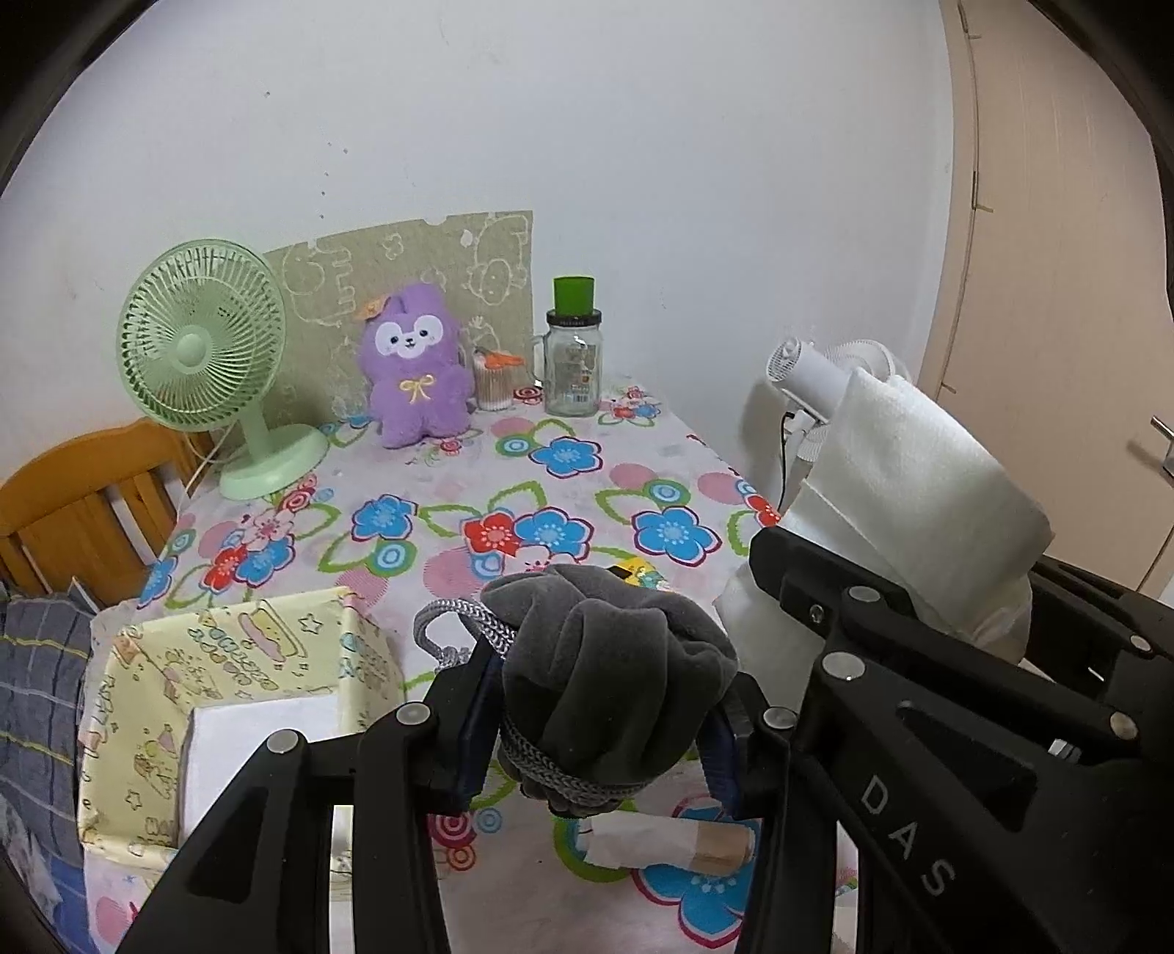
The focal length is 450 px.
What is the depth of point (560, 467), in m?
0.50
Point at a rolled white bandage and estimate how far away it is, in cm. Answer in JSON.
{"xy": [660, 843], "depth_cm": 18.7}
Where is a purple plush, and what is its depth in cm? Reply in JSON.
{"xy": [414, 366], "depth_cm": 51.1}
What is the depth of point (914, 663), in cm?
5.6
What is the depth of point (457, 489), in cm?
46.6
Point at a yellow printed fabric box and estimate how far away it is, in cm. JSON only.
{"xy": [243, 646], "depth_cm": 20.6}
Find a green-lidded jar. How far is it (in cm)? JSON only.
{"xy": [574, 352], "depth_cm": 55.6}
